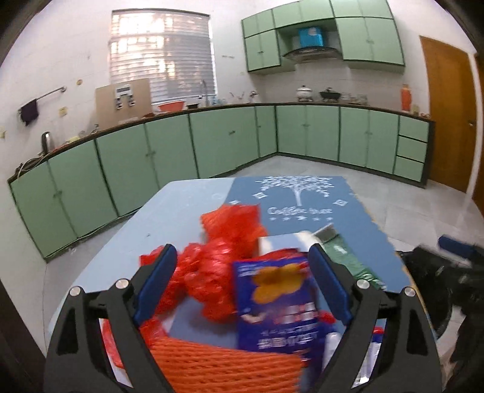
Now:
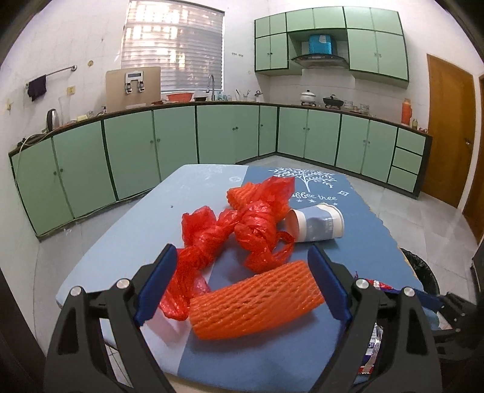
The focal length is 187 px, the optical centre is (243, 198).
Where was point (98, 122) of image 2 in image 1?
[91, 141]
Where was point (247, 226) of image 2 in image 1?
[201, 273]
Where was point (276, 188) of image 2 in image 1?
[238, 220]
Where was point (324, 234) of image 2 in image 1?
hidden
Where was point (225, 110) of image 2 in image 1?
[219, 114]
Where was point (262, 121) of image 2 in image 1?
[259, 122]
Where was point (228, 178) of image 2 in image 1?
[210, 195]
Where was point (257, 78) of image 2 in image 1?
[250, 79]
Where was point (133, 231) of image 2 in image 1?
[110, 264]
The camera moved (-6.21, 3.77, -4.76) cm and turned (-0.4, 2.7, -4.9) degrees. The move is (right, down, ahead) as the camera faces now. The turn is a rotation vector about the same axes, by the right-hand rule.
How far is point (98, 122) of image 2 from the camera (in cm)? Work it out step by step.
In image 1: (91, 141)
Lens distortion: too large to triangulate
Depth ≈ 100.2 cm
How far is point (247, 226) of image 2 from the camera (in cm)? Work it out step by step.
In image 1: (201, 273)
Lens distortion: too large to triangulate
Depth ≈ 22.4 cm
